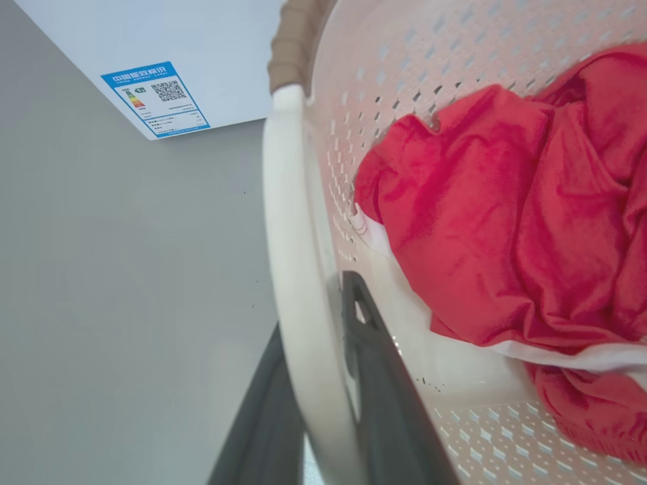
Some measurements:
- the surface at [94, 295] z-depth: 13.0 inches
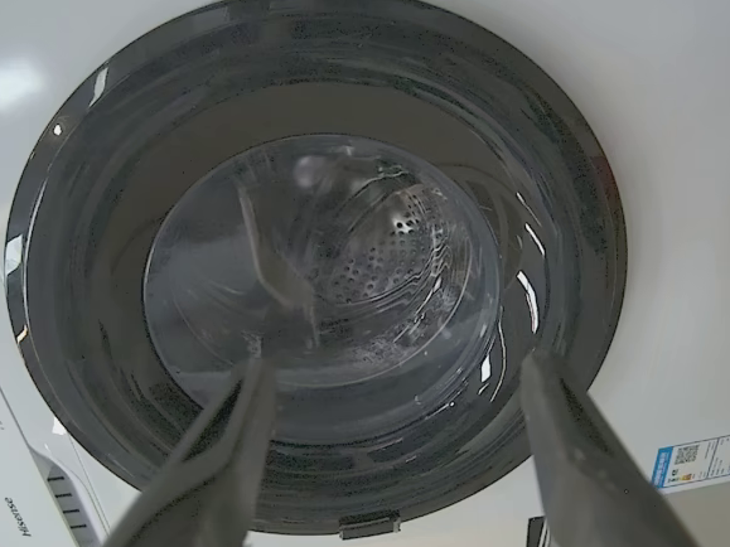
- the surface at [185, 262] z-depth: 21.3 inches
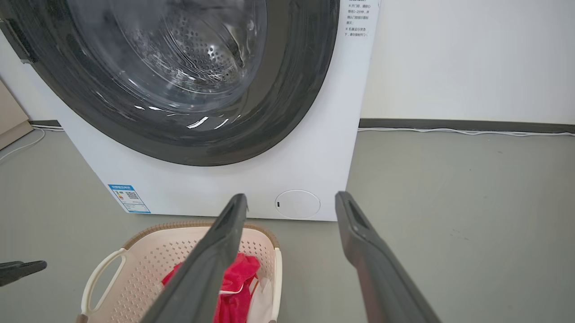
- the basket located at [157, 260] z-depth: 18.9 inches
